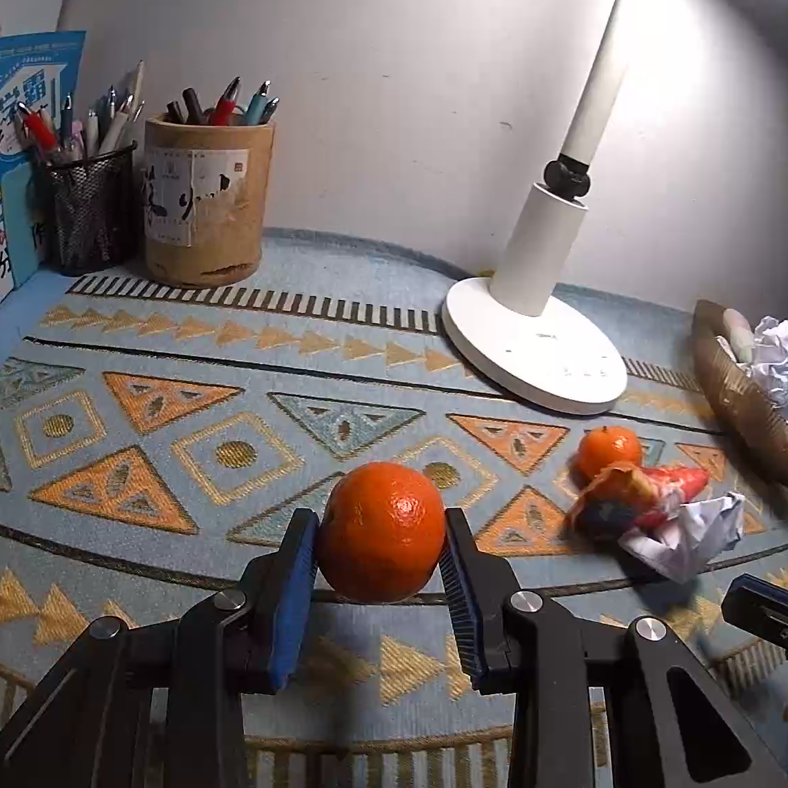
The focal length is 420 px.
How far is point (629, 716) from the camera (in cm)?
5.0
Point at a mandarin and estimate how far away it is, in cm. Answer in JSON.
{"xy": [382, 531], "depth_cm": 9.8}
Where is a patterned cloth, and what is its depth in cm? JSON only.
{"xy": [139, 433], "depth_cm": 18.6}
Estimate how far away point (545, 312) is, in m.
0.34
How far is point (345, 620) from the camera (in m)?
0.15
